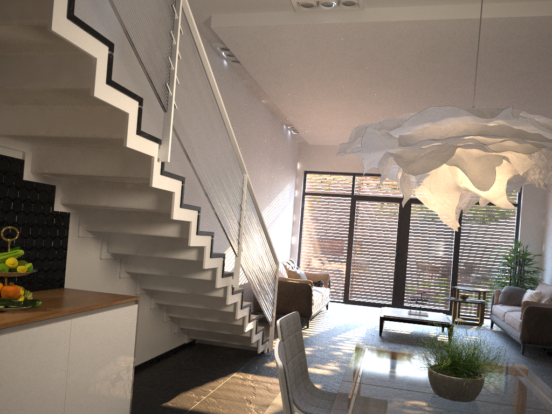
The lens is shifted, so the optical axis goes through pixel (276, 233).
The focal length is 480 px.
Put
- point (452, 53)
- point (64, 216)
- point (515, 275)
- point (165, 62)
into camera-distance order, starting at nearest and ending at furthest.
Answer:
point (165, 62)
point (64, 216)
point (452, 53)
point (515, 275)

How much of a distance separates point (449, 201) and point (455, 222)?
0.09 m

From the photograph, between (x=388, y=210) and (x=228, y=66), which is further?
(x=388, y=210)

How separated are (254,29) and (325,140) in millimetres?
5257

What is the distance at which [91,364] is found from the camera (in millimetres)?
2748

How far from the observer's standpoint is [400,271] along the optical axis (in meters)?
10.3

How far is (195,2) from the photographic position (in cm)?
460

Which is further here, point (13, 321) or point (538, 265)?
point (538, 265)

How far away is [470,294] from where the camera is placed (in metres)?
10.0

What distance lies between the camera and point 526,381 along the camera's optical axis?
8.10 ft

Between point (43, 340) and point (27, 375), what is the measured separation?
0.18 metres

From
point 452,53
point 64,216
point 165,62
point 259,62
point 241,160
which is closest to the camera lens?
point 165,62

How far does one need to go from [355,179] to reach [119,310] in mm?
8330

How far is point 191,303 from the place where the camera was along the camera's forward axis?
15.0 ft

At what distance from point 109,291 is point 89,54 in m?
2.30

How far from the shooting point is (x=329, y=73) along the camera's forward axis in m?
5.87

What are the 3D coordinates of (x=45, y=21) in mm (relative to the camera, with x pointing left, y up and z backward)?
(932, 857, -1931)

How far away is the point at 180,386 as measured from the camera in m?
4.14

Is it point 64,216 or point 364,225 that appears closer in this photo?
point 64,216

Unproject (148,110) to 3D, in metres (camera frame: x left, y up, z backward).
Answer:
(1.16, 1.12, -4.34)

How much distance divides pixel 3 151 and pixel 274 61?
3602mm

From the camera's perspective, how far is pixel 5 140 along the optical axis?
9.09ft

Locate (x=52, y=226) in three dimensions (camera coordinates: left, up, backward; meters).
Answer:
(1.50, 0.04, -3.20)
